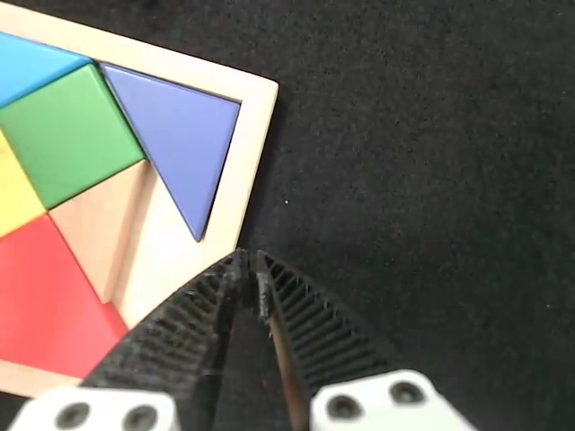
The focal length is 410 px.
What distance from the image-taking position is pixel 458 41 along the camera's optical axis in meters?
0.151

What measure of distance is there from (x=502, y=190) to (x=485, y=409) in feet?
0.261

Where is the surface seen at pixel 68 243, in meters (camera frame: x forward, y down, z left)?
(0.136, 0.011, 0.071)

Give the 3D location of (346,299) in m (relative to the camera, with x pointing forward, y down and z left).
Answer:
(0.146, 0.032, -0.023)

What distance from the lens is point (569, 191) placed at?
153mm

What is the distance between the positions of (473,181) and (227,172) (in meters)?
0.090

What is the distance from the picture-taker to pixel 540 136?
15.2 cm

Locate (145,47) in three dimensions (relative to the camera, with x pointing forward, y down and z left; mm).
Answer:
(140, -55, 47)

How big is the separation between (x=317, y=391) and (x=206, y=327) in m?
0.030

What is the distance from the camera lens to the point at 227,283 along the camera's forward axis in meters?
0.113

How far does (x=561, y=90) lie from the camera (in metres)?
0.154

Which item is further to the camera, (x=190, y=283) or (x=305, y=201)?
(x=305, y=201)

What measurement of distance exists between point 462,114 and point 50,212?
148 millimetres

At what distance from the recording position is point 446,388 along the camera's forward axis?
5.80 inches

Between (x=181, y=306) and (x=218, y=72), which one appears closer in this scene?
(x=181, y=306)

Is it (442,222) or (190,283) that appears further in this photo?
(442,222)

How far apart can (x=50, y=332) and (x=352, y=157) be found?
0.390 feet

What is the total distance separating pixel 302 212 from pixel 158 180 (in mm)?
51

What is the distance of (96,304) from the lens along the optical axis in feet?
0.448

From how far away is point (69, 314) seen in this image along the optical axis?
136 mm

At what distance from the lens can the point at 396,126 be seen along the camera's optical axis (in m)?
0.149
